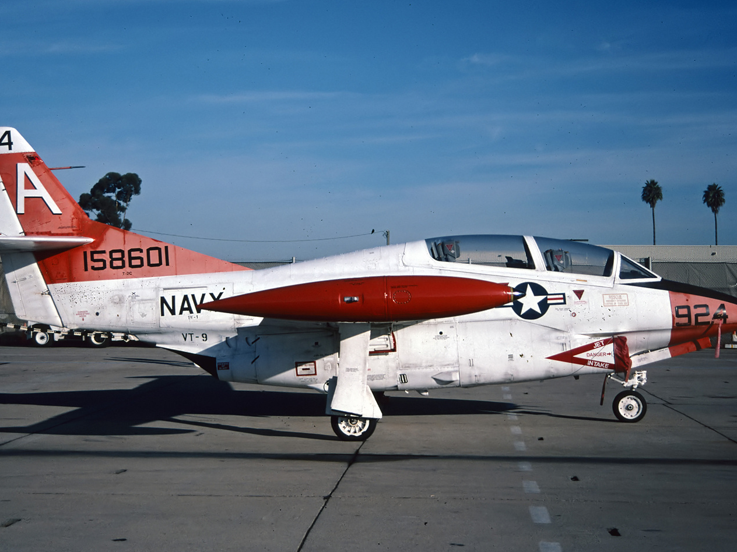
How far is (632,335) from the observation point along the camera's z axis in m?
9.98

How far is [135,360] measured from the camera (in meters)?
20.8

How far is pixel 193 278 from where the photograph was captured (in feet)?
34.0

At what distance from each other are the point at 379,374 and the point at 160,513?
14.3 feet

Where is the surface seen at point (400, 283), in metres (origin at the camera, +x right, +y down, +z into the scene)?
(0.42, 0.10, 8.55)

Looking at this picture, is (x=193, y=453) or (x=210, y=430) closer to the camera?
(x=193, y=453)

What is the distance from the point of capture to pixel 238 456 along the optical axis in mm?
8322

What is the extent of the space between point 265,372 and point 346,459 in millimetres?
2218

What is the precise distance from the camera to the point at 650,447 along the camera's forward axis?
8.63 metres

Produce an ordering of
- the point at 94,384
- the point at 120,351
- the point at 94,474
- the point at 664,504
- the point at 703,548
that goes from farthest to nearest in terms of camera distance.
the point at 120,351 > the point at 94,384 > the point at 94,474 > the point at 664,504 > the point at 703,548

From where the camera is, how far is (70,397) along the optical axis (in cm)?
1320

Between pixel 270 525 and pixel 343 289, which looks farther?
pixel 343 289

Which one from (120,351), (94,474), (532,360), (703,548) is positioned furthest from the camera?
(120,351)

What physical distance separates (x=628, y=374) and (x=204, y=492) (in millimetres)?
6830

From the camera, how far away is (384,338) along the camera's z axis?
9.68m

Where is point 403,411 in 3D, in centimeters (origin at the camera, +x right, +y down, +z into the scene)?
(62, 242, 1164)

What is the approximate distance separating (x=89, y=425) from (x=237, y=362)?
2722mm

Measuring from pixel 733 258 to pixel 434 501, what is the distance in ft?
153

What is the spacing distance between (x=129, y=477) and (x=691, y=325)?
817cm

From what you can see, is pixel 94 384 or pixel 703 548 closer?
pixel 703 548

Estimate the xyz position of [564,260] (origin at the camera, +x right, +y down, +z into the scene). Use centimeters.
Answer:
(296, -23, 999)

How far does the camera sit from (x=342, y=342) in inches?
363

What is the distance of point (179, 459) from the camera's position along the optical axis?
26.7 ft
